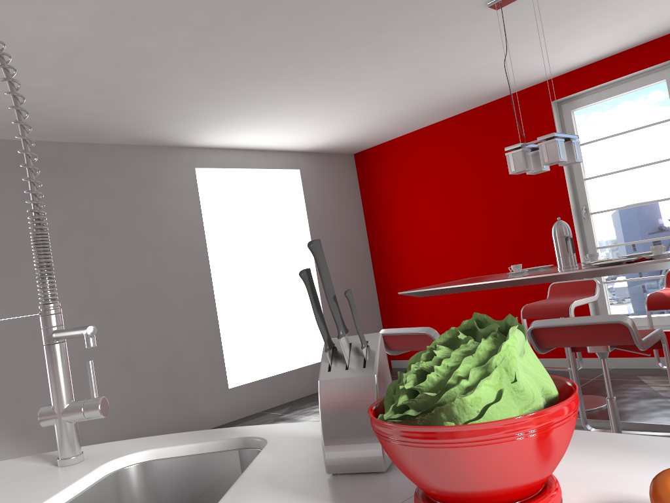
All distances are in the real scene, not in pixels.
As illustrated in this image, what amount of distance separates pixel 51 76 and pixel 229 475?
3119mm

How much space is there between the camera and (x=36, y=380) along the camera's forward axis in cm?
432

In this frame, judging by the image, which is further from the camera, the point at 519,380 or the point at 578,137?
the point at 578,137

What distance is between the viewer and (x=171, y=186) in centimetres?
531

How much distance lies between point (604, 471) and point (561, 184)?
492cm

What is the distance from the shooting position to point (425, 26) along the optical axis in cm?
360

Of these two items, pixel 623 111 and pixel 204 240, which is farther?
pixel 204 240

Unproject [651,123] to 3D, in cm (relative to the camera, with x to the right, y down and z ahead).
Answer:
(259, -105, 475)

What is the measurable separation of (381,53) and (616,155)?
239cm

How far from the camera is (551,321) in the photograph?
227cm

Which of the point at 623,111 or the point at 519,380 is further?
the point at 623,111

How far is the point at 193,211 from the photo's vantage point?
5.43 m

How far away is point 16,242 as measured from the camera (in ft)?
14.3

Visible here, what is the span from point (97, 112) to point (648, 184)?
14.3 ft

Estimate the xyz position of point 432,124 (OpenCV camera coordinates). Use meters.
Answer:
(1.04, -1.35, 6.16)

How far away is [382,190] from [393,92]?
202 cm

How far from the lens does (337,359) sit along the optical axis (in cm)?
85

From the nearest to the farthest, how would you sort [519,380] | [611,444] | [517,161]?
[519,380] < [611,444] < [517,161]

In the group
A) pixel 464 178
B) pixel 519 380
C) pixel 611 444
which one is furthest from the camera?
pixel 464 178

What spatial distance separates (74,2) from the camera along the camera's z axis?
2677mm

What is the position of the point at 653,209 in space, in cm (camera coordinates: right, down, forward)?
(263, -35, 479)

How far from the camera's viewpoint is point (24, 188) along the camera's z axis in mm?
4461

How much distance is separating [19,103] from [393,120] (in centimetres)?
484
